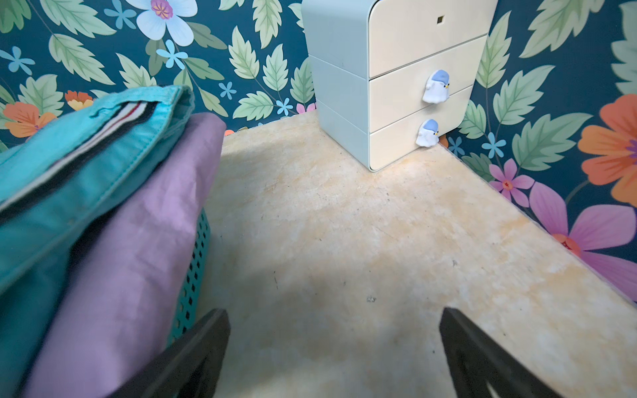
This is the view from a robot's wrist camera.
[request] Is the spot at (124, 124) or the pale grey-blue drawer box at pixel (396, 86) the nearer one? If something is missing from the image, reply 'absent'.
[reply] the spot at (124, 124)
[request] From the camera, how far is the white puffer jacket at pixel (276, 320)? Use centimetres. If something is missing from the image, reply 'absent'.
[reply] absent
